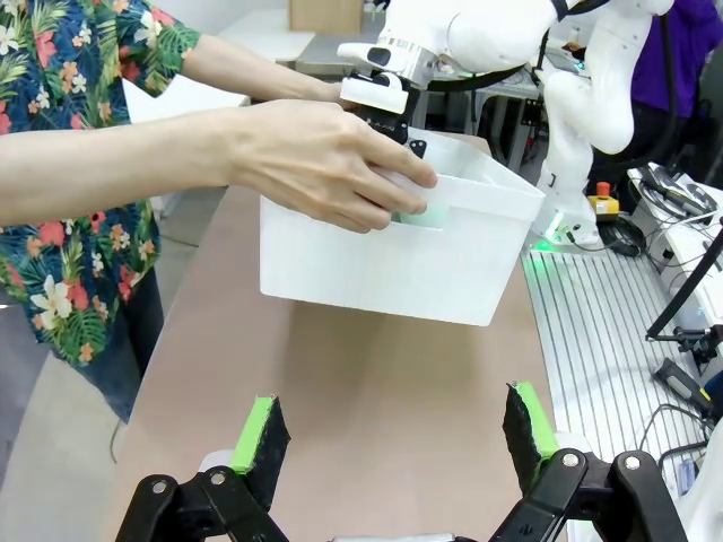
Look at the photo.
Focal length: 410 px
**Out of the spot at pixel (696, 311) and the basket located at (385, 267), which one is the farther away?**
The spot at pixel (696, 311)

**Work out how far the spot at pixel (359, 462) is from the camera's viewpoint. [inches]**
19.1 in

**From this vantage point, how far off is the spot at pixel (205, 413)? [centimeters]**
51.6 cm

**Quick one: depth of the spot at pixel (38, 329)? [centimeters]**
49.7 cm

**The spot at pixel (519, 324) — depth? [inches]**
25.2 in

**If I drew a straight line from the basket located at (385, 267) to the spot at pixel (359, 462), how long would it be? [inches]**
10.0 in

